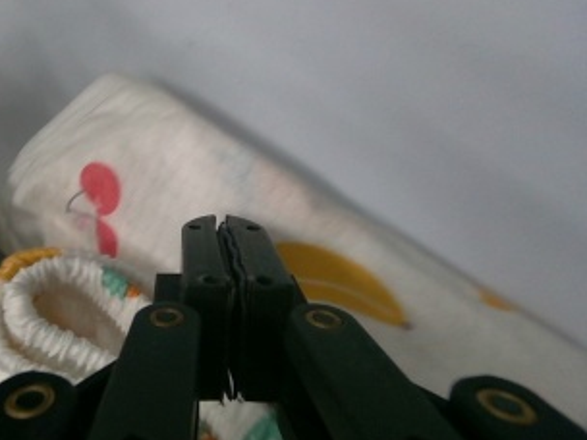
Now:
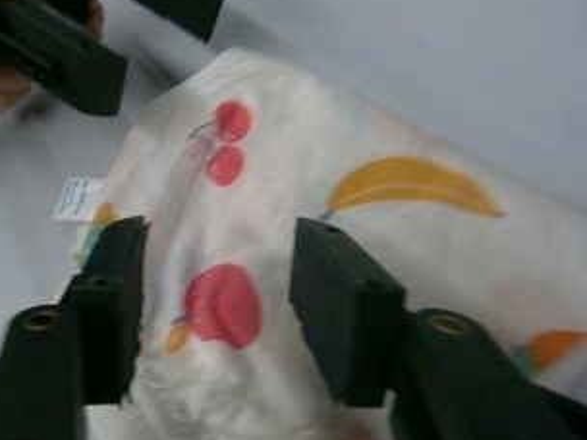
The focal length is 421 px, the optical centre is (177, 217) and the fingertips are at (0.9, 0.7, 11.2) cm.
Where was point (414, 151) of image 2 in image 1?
[311, 235]
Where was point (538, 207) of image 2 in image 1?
[454, 318]
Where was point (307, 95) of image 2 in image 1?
[186, 152]
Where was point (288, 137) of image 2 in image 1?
[168, 210]
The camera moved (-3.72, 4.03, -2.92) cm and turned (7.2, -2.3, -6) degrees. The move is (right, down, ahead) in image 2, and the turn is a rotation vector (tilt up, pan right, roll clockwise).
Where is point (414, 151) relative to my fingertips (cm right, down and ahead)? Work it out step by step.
Match in image 1: (311, 235)
Lens distortion: small
With the camera's turn undone = (311, 235) rotated by (-7.2, 2.3, 6) degrees = (327, 304)
Shift in y = 304 - 151 = 153 px
Pixels from centre = 304 - 217 = 87 px
Depth = (focal length · move down - pixels from centre · move ahead) / shift = (421 · 4.03 - 87 · (-2.92)) / 153 = (1696.63 - (-254.04)) / 153 = 1950.67 / 153 = 12.7 cm
Right of the camera = (x - centre x) · depth / focal length = (414 - 177) · 12.7 / 421 = 7.1 cm
Down from the camera = (y - centre y) · depth / focal length = (151 - 217) · 12.7 / 421 = -2.0 cm
From the fingertips = (right, down, depth) - fingertips = (7.1, -2.0, 12.7) - (0.9, 0.7, 11.2) = (6.2, -2.7, 1.5) cm
If I closed now, would that point be between the fingertips? no
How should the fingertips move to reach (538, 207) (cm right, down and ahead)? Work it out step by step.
Match in image 1: (454, 318)
Lens distortion: small
With the camera's turn undone = (454, 318) rotated by (-7.2, 2.3, 6) degrees = (476, 412)
Shift in y = 412 - 207 = 205 px
Pixels from centre = 412 - 217 = 195 px
Depth = (focal length · move down - pixels from centre · move ahead) / shift = (421 · 4.03 - 195 · (-2.92)) / 205 = (1696.63 - (-569.4)) / 205 = 2266.03 / 205 = 11.1 cm
Right of the camera = (x - centre x) · depth / focal length = (538 - 177) · 11.1 / 421 = 9.5 cm
Down from the camera = (y - centre y) · depth / focal length = (207 - 217) · 11.1 / 421 = -0.3 cm
From the fingertips = (right, down, depth) - fingertips = (9.5, -0.3, 11.1) - (0.9, 0.7, 11.2) = (8.6, -1.0, -0.1) cm
If I closed now, would that point be between the fingertips? no
